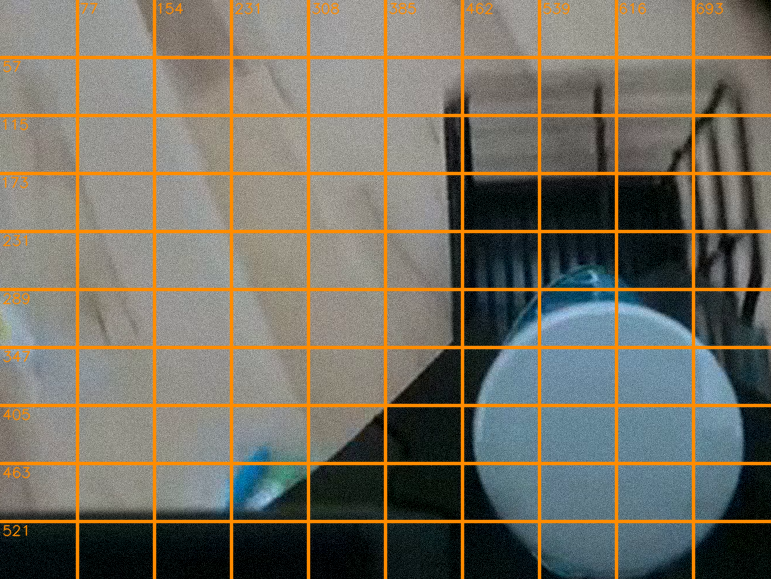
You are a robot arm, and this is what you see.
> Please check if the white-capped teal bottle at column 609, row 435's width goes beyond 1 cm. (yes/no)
Yes
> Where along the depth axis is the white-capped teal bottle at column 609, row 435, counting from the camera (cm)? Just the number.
7
